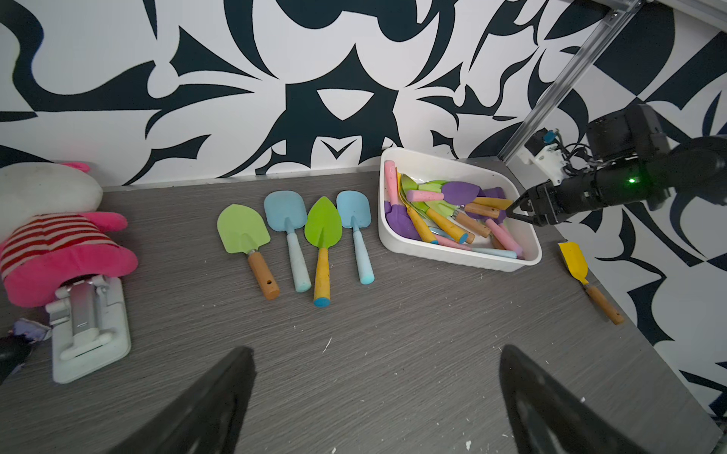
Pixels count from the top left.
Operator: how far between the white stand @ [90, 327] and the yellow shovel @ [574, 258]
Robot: 35.4 inches.
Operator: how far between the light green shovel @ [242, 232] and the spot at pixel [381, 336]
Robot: 11.6 inches.
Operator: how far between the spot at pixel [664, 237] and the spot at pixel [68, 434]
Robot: 41.2 inches.
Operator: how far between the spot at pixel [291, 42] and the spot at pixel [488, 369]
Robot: 23.7 inches.
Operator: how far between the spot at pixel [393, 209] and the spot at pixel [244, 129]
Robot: 12.7 inches.
